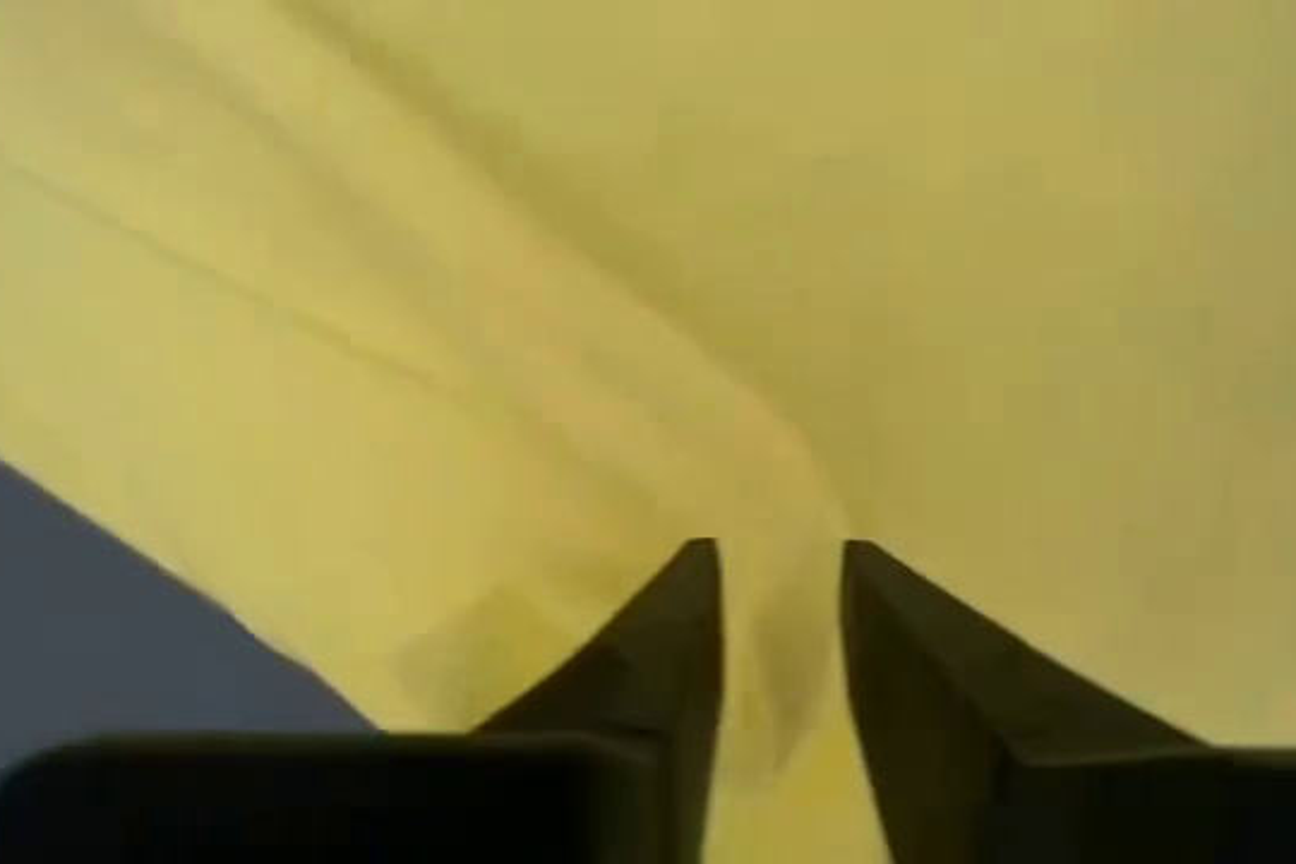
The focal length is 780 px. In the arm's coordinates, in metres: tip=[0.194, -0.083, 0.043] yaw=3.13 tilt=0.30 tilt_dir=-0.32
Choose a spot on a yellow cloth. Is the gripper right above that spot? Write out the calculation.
Yellow cloth: pixel (769, 490)
Spot straight below the gripper: (821, 467)
Offset right in the picture ≈ -0.010 m
Offset up in the picture ≈ -0.005 m
Picture right, in the arm's axes = (cos(yaw), sin(yaw)) = (cos(3.13), sin(3.13)) = (-1.000, 0.012)
Picture up, in the arm's axes = (-sin(yaw), cos(yaw)) = (-0.012, -1.000)
Move = offset right * picture right + offset up * picture up = -0.010 * (-1.000, 0.012) + (-0.005) * (-0.012, -1.000) = (0.010, 0.005) m
Target = tip + move = (0.194, -0.083) + (0.010, 0.005) = (0.204, -0.078) m
Distance to move = sqrt(0.010^2 + 0.005^2) = 0.011 m
Lined up (within 0.02 m)? 0.011 < 0.02, so yes
